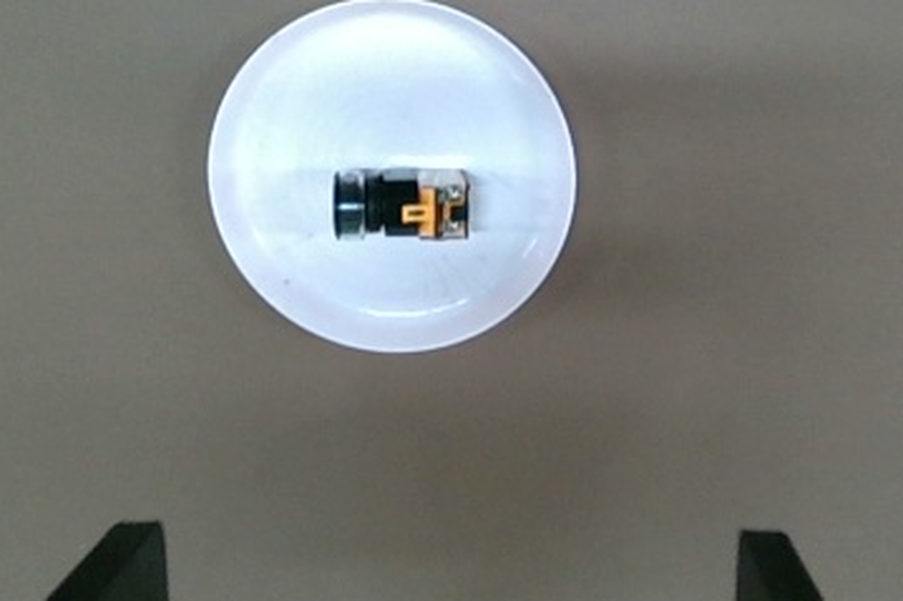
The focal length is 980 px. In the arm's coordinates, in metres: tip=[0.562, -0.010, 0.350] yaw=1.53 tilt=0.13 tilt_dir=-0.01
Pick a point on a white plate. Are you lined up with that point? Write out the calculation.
White plate: pixel (270, 199)
Spot straight below the gripper: (492, 151)
Gap right in the picture ≈ -0.117 m
Gap up in the picture ≈ -0.024 m
Picture right, in the arm's axes = (cos(yaw), sin(yaw)) = (cos(1.53), sin(1.53)) = (0.041, 0.999)
Picture up, in the arm's axes = (-sin(yaw), cos(yaw)) = (-0.999, 0.041)
Move = gap right × picture right + gap up × picture up = -0.117 × (0.041, 0.999) + (-0.024) × (-0.999, 0.041) = (0.019, -0.118) m
New position = tip + move = (0.562, -0.010) + (0.019, -0.118) = (0.581, -0.128) m
Length of the move = √(0.019² + (-0.118)²) = 0.120 m
Lined up (within 0.02 m)? 0.120 ≥ 0.02, so no
